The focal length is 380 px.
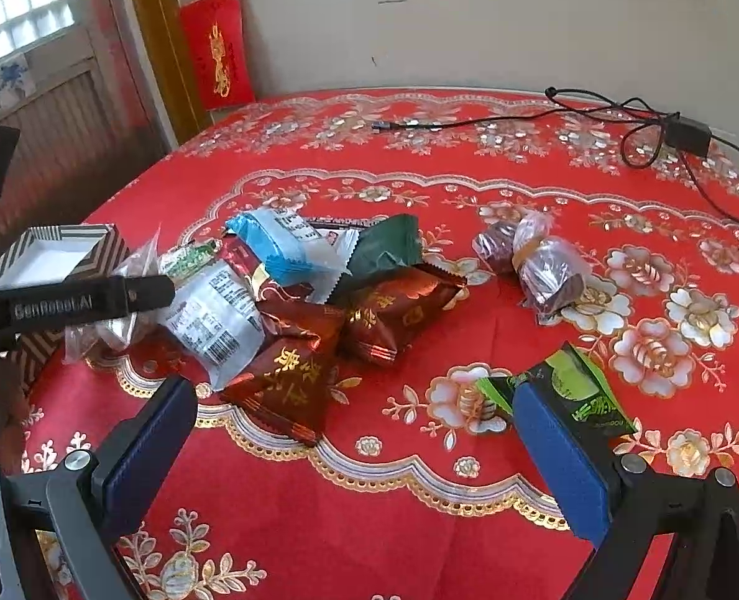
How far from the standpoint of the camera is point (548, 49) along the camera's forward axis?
457 mm

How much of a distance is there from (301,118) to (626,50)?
533 millimetres

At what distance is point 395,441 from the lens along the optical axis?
17.6 centimetres

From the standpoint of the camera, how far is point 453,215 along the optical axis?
298 millimetres

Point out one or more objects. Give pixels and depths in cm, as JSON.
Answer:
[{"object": "red counter", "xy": [483, 523], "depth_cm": 14.1}]

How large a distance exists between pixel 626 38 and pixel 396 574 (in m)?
0.691

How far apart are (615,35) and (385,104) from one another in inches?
15.61

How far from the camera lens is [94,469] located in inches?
2.43

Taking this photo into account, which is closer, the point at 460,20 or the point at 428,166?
the point at 428,166

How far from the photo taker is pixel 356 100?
54.9 cm

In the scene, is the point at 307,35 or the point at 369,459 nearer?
the point at 369,459

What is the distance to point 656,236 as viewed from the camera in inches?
9.77

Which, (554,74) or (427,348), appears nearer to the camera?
(427,348)

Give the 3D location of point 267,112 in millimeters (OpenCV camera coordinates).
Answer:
(-172, -317, 578)

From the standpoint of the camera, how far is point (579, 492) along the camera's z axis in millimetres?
70

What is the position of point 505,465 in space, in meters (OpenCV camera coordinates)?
(0.063, 0.077, 0.159)

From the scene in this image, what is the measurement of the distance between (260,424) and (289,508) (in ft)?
0.164

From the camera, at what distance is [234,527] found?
15.0 centimetres
